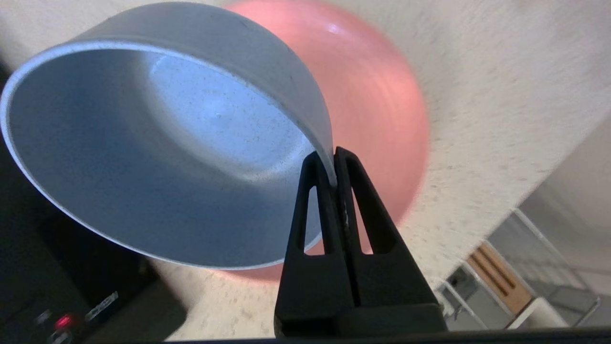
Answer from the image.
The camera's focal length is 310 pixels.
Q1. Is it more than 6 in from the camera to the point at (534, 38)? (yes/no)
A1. Yes.

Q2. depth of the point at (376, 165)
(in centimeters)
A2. 22.8 cm.

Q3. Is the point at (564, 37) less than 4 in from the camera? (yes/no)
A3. No.

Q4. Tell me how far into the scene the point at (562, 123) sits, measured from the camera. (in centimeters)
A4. 23.6 cm.

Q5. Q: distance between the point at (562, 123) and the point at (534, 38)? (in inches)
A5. 2.8 in.

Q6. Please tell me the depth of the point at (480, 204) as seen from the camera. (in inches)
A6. 8.8 in.

